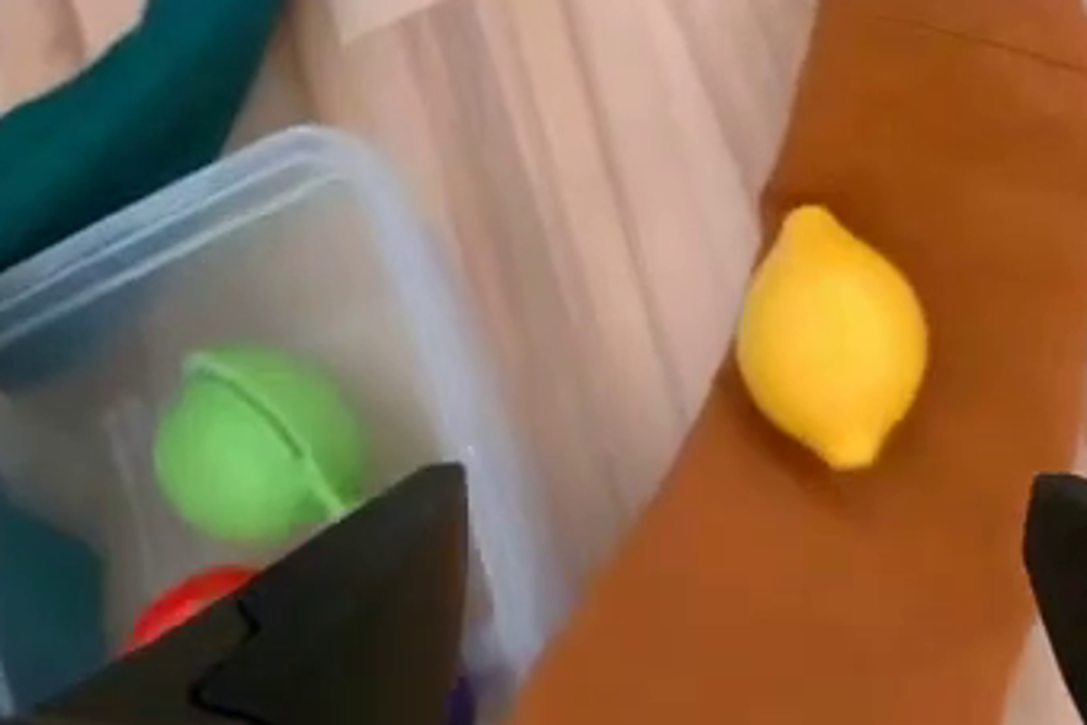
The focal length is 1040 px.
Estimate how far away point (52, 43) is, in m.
0.359
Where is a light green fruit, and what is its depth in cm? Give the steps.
Pixel: (258, 431)
Opposite edges: (155, 444), (360, 444)
Size in the image = 360 - 155 = 205 px
Physical size ≈ 5.7 cm
Distance from the camera = focal length · physical size / size in the image = 1040 · 5.7 / 205 = 28.9 cm
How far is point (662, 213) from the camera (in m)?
0.289
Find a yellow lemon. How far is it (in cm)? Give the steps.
Pixel: (828, 348)
Opposite edges: (754, 283), (912, 399)
Size in the image = √((912 - 754)² + (399 - 283)²) = 196 px
Physical size ≈ 4.5 cm
Distance from the camera = focal length · physical size / size in the image = 1040 · 4.5 / 196 = 23.9 cm
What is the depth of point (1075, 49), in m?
0.235
